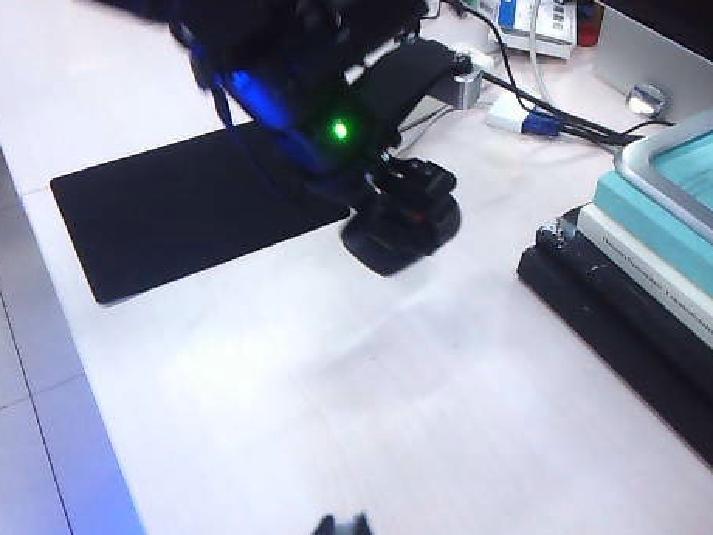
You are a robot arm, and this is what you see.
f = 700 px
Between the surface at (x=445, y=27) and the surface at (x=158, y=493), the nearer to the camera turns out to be the surface at (x=158, y=493).
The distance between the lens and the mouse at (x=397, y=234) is 441 millimeters.
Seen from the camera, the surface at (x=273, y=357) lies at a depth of 522 millimeters.
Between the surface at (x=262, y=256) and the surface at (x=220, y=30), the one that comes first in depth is the surface at (x=220, y=30).
